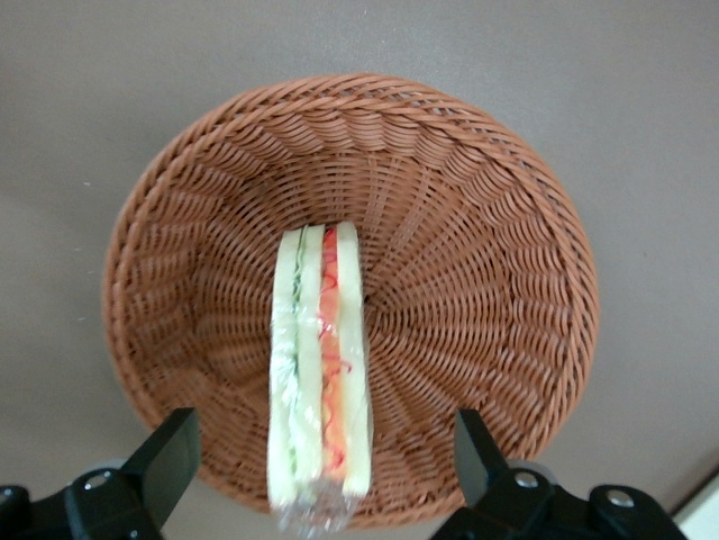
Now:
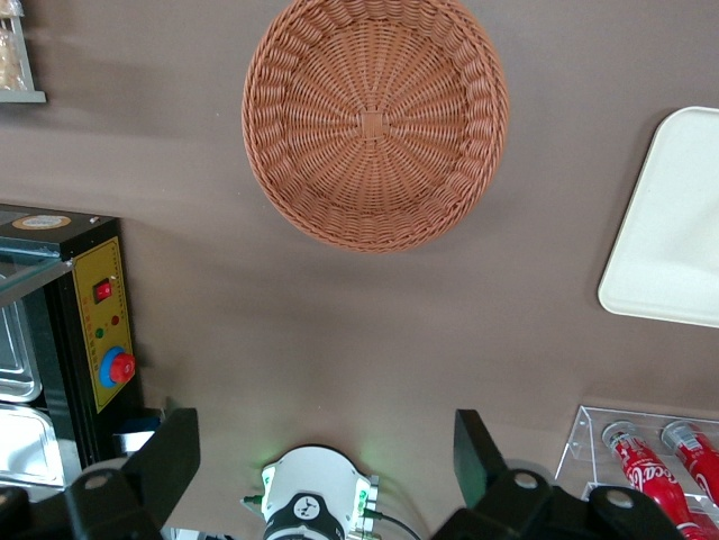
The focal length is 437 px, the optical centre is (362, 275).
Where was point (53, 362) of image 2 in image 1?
out of view
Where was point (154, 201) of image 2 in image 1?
out of view
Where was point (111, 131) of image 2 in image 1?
out of view
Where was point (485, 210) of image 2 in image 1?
hidden
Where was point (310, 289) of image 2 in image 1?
hidden
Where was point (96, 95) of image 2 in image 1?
out of view
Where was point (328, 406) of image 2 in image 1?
out of view
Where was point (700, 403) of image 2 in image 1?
out of view
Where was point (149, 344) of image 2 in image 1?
out of view
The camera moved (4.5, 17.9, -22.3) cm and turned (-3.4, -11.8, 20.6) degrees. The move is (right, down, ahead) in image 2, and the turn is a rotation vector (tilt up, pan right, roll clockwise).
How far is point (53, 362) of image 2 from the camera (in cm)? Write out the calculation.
In image 1: out of view, so can't triangulate
Estimated depth ≈ 54.6 cm
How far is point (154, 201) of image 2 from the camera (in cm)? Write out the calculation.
In image 1: out of view, so can't triangulate
Estimated depth ≈ 58.8 cm
